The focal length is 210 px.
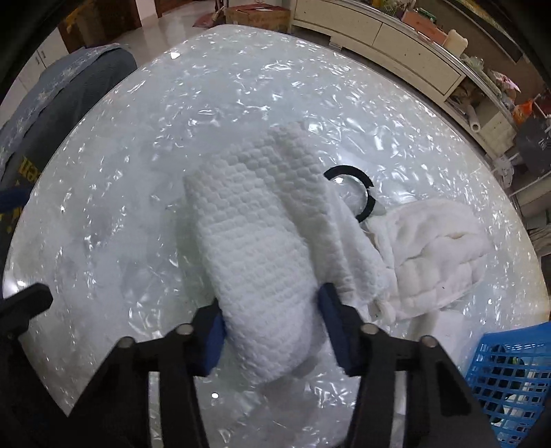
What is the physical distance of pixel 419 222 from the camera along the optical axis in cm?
10.7

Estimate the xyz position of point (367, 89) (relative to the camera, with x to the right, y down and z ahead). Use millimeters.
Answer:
(81, -130, 144)

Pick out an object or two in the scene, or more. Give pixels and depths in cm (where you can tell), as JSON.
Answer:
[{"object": "blue plastic basket", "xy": [510, 372]}, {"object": "folded white waffle-weave towel", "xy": [254, 241]}, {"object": "fluffy white towel", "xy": [437, 255]}, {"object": "black ring", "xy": [365, 193]}, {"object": "round shiny table", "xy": [137, 207], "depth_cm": 9.4}]

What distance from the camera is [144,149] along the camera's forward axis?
0.104 meters

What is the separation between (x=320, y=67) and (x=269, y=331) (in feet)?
0.682

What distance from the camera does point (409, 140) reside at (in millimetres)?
132

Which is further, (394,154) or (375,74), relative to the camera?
(375,74)

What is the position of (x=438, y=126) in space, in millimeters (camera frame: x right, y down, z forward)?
(163, -109, 145)

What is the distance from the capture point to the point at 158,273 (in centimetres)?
8.7

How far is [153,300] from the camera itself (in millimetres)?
83

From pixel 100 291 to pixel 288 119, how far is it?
148 millimetres

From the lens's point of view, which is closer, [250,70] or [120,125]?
[120,125]

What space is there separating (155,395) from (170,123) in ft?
0.528

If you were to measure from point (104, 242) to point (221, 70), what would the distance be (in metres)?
0.154

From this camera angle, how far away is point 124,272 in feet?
0.277

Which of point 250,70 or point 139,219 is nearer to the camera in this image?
point 139,219

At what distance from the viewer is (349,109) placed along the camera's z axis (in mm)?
131

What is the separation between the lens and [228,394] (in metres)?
0.075
